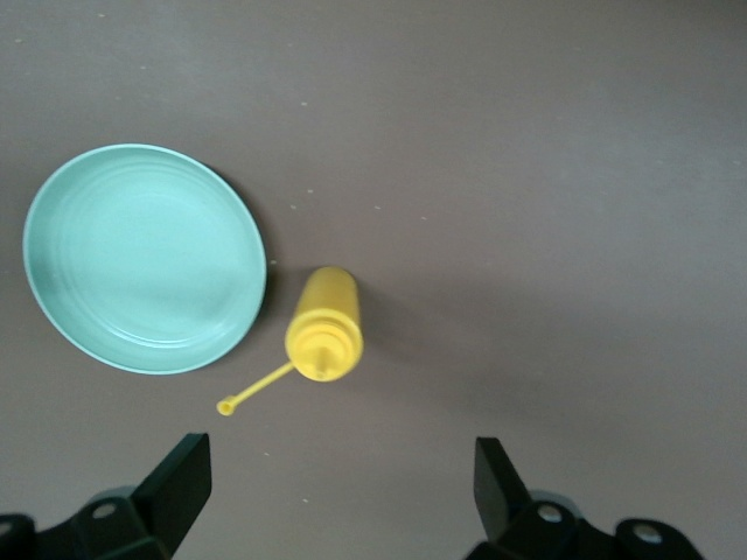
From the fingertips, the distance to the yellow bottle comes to 11.5 centimeters.
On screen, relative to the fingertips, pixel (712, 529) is lower.
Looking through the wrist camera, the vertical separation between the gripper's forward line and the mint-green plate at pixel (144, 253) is 5.7 centimeters up.
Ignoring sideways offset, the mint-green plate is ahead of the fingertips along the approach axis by 24.2 centimeters.
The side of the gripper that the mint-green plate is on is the left.
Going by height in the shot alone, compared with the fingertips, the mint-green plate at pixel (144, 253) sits higher.
